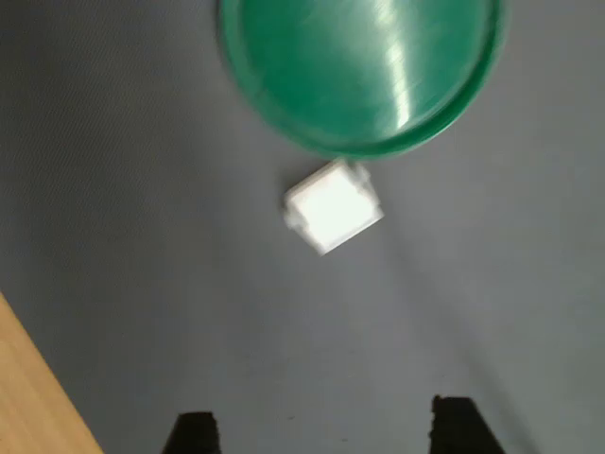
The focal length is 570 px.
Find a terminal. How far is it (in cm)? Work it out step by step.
Location: (334, 206)
Endpoints: (295, 230), (370, 180)
Span in pixels = sqrt((370 - 295)^2 + (230 - 180)^2) = 90 px
Real span ≈ 3.3 cm
Distance = focal length * real span / span in pixels = 570 * 3.3 / 90 = 20.9 cm
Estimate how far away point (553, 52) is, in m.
0.196
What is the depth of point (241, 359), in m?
0.231
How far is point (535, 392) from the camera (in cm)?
25.4
